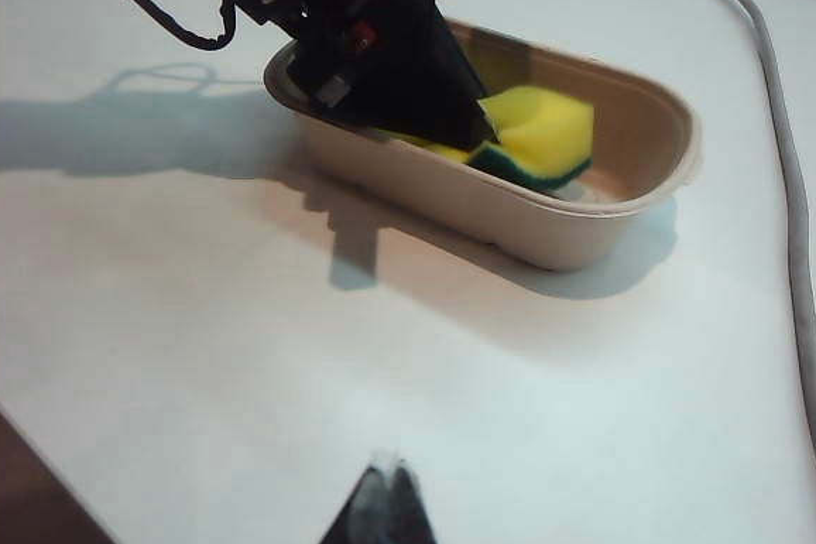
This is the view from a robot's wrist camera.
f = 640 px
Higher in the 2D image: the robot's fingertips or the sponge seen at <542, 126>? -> The sponge seen at <542, 126>.
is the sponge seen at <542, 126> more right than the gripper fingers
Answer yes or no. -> Yes.
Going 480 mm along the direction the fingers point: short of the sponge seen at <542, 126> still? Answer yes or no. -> No.
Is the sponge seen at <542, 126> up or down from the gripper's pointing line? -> Down.
